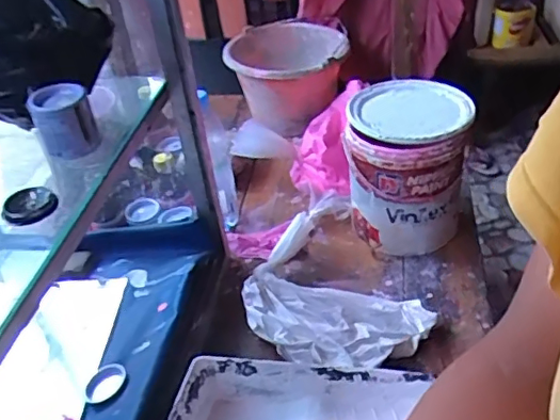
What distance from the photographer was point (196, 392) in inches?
27.67

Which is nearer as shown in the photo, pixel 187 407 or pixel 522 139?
pixel 187 407

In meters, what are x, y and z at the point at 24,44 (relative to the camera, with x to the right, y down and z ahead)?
(-0.248, -0.161, 0.600)

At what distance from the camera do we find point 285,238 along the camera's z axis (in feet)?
2.96

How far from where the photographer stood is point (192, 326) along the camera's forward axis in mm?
784

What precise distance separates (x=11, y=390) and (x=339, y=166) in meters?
0.71

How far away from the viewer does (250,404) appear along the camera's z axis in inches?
28.50

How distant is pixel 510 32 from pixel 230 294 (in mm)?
1921

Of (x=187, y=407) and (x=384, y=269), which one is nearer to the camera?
(x=187, y=407)

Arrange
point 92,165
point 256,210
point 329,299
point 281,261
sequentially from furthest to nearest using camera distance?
1. point 256,210
2. point 281,261
3. point 329,299
4. point 92,165

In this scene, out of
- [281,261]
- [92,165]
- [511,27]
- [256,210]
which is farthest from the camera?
[511,27]

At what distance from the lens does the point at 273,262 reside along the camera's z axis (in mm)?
894

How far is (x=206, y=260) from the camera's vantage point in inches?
33.72

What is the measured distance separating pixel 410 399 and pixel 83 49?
0.52m

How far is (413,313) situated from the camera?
78.8cm

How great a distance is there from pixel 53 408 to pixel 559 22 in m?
2.30

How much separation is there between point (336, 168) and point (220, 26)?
5.415ft

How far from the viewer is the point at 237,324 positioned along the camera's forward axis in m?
0.84

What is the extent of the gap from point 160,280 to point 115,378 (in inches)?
6.27

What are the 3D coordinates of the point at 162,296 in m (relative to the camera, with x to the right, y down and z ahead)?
(-0.157, 0.117, 0.814)

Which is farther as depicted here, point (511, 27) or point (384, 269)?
point (511, 27)

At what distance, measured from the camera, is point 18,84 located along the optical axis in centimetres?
61.3

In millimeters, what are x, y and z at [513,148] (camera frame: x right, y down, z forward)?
(924, -243, 2318)
